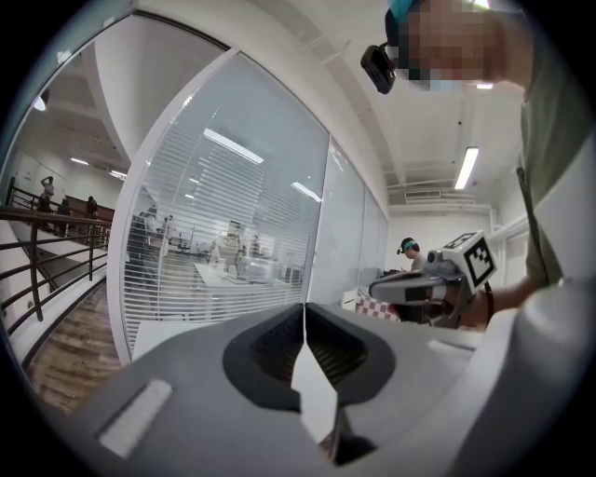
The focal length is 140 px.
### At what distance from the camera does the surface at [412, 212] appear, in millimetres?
It's about 3083 mm away.

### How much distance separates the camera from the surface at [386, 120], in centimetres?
That's 156.0 cm.

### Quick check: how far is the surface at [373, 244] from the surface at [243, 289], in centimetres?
~218.1 cm

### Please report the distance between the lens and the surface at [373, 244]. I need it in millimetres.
Roughly 2188 mm from the viewpoint.

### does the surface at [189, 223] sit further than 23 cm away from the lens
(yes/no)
Yes.

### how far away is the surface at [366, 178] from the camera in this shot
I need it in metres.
I'd say 1.833 m.

